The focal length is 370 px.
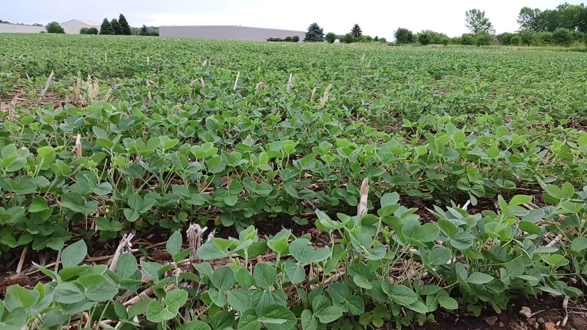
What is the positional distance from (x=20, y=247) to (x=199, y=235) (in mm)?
826

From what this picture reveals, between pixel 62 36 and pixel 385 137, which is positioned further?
pixel 62 36

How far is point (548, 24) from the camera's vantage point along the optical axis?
209 ft

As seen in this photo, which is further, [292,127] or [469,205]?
[292,127]

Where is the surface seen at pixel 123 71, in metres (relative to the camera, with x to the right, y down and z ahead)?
(-2.32, -1.27, 4.99)

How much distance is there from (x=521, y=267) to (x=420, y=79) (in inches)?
200

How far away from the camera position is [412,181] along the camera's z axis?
5.92 ft

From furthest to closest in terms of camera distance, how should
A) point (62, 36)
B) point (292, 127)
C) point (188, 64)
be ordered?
point (62, 36), point (188, 64), point (292, 127)

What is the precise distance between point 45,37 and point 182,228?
55.1 feet

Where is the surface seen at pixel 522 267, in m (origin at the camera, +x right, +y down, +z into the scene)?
(0.68, 0.31, 1.09)

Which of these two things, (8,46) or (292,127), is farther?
(8,46)

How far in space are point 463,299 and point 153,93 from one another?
2943 mm

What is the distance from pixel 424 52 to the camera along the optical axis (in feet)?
44.0

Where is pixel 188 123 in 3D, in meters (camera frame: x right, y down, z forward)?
(-0.64, -0.26, 2.23)

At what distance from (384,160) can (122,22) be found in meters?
54.0

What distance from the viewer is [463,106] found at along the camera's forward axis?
145 inches

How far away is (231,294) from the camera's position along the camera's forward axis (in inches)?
34.2

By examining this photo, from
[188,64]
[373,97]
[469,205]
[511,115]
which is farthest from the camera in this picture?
[188,64]

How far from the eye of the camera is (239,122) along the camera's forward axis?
2.32 m

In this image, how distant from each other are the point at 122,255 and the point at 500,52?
20675 mm

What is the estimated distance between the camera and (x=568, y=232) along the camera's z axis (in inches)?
56.9

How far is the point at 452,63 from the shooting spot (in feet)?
26.7

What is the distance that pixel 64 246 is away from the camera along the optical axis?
1411 millimetres
